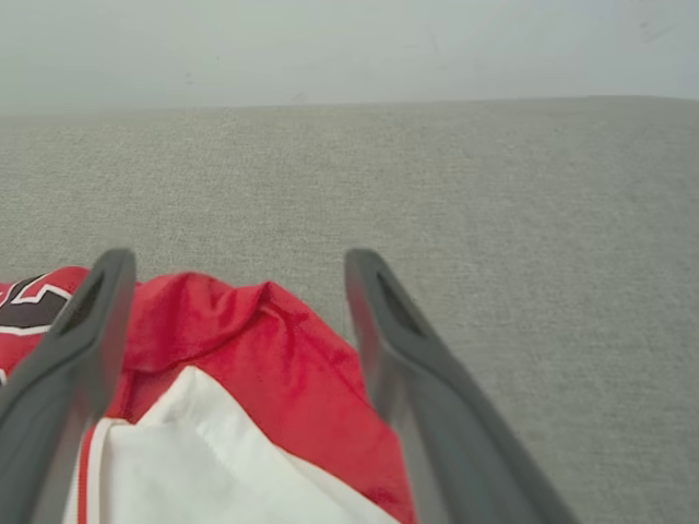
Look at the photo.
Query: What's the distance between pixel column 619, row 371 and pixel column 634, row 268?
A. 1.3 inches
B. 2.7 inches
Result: B. 2.7 inches
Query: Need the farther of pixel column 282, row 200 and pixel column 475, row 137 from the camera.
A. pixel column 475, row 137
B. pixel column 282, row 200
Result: A. pixel column 475, row 137
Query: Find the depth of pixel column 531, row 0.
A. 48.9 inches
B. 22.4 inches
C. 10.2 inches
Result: B. 22.4 inches
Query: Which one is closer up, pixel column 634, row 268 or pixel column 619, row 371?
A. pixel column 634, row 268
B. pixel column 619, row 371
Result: B. pixel column 619, row 371
